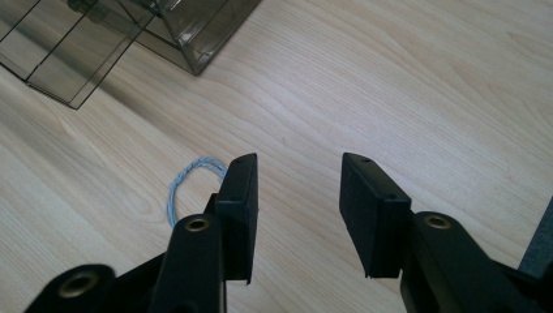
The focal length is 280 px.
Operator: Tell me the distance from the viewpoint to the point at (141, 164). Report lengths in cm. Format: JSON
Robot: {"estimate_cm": 22.6}
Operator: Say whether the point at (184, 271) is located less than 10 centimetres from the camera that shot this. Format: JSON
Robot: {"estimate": true}
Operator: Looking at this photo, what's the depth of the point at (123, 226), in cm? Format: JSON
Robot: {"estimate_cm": 21.2}
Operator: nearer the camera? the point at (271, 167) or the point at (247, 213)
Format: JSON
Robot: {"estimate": "point at (247, 213)"}
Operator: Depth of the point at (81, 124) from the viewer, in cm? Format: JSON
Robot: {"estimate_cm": 23.9}
